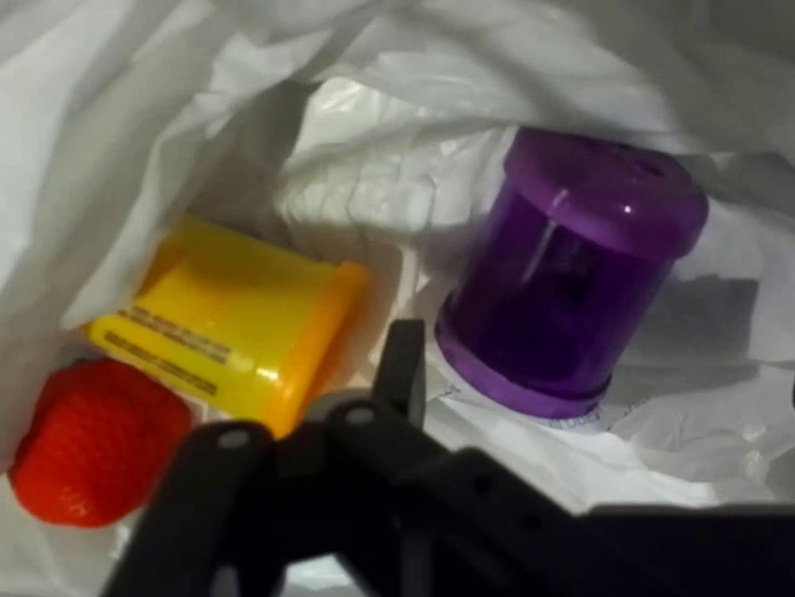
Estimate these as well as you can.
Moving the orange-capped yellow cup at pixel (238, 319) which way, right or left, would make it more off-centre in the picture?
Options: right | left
left
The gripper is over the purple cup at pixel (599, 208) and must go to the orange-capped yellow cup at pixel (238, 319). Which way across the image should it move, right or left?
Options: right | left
left
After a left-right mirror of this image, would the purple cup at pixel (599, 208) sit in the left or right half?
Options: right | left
left
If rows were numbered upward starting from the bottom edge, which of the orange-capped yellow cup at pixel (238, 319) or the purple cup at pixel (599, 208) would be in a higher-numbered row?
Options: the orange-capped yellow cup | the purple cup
the purple cup
